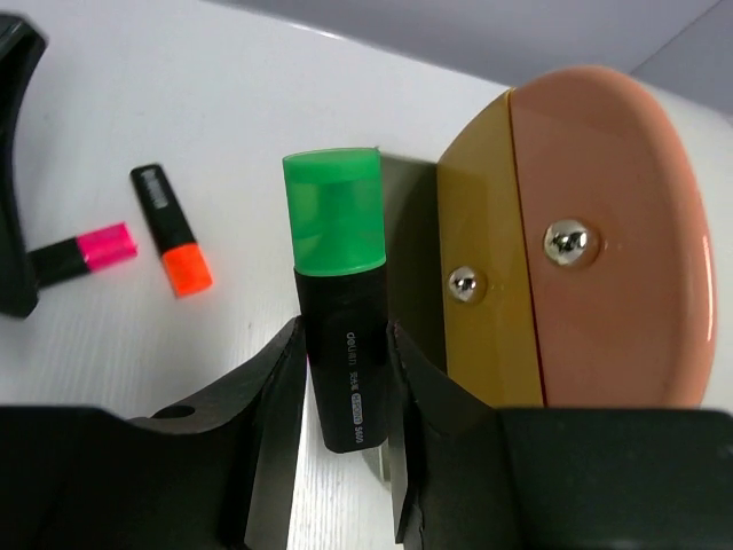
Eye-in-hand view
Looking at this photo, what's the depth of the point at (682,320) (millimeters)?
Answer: 155
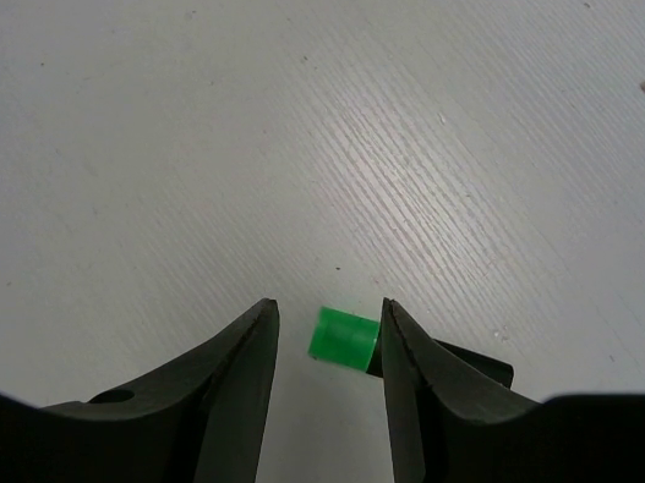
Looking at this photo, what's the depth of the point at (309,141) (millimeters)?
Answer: 267
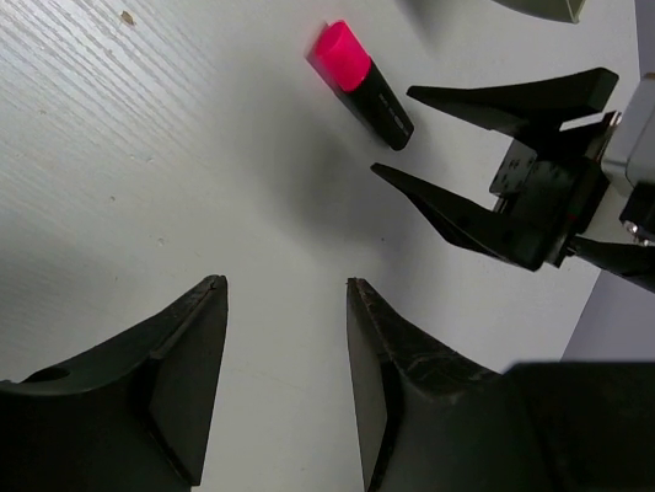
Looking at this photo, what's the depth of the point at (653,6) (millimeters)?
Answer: 648
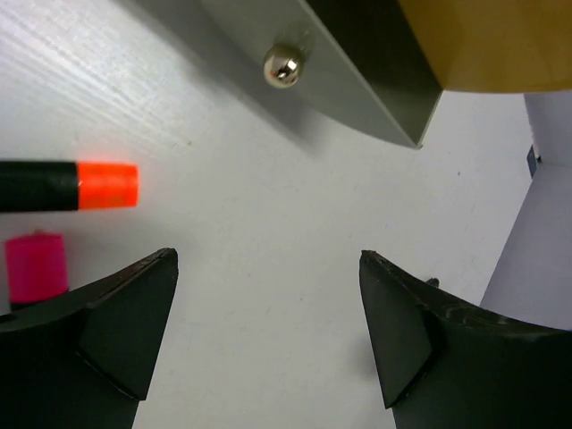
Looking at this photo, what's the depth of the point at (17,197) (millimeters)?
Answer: 171
